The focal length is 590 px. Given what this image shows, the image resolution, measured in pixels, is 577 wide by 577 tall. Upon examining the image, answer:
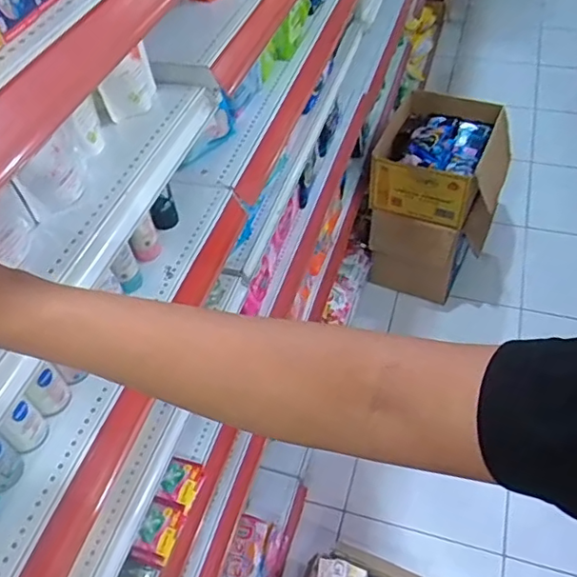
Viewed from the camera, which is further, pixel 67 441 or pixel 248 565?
pixel 248 565

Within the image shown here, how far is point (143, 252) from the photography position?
713 millimetres

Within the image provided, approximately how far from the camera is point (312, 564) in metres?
1.245

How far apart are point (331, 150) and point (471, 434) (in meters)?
1.210

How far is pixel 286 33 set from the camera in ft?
3.330

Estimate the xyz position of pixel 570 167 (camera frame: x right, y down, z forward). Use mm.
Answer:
(1079, -464, 2243)

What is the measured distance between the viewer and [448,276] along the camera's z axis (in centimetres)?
189.2

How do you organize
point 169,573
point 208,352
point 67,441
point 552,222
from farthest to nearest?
point 552,222
point 169,573
point 67,441
point 208,352

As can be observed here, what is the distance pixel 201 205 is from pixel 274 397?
501 mm

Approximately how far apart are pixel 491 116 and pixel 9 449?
1.645 m

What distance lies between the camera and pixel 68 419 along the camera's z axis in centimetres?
58.3

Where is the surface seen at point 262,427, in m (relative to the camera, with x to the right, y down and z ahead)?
(-0.016, 0.085, 0.358)

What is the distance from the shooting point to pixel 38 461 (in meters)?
0.563

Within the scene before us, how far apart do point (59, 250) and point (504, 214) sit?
6.193 feet

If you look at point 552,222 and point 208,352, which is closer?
point 208,352

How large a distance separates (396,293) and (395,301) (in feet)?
0.105

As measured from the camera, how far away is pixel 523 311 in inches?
74.51

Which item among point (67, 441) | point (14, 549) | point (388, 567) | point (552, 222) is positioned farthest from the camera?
point (552, 222)

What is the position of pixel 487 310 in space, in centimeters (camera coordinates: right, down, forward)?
(64.6, 7.3, 190.8)

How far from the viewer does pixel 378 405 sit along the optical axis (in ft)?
1.126

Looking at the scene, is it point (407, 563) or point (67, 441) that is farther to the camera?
point (407, 563)

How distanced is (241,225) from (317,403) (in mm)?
653

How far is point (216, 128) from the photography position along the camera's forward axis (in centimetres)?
85.7
